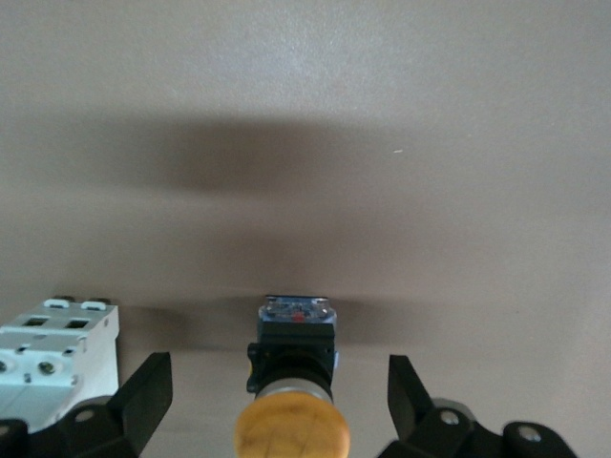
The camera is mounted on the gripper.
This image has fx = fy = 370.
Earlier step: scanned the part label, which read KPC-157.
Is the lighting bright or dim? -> Fairly dim, with soft shadows
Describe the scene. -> A plain grey-beige surface fills most of the view, with soft dark shadows across it. Along the bottom are a white device with slots and screws, and a round yellow-orange knob attached to a dark block with a clear end. Black gripper fingers reach in at the lower left and lower right.
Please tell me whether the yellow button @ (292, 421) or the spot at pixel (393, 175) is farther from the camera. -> spot at pixel (393, 175)
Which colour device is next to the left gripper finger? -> White
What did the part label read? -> KPC-157
